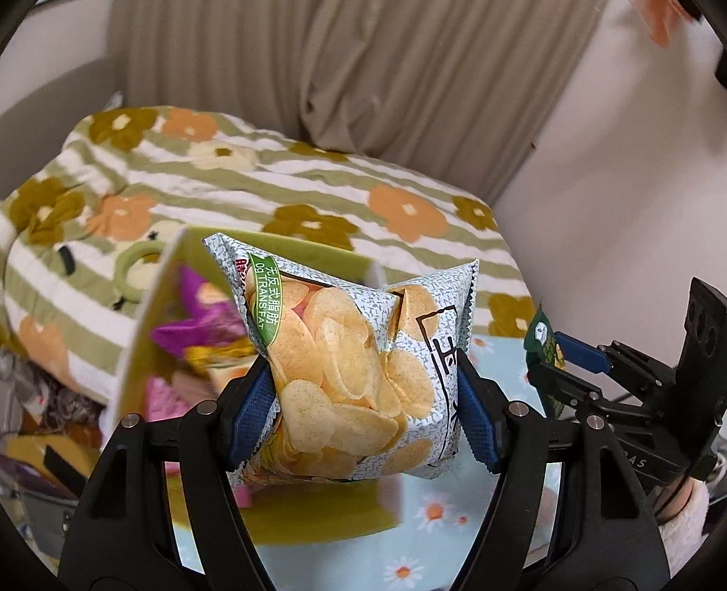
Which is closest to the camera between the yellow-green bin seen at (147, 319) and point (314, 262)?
The yellow-green bin seen at (147, 319).
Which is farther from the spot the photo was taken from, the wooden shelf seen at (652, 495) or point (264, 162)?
I don't see a wooden shelf.
